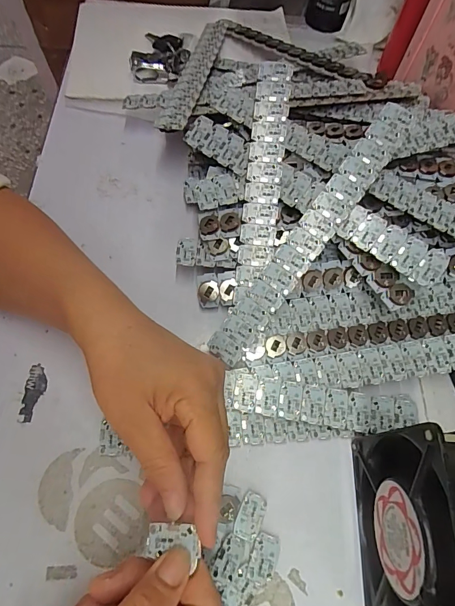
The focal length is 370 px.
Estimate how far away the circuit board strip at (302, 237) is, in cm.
31.0
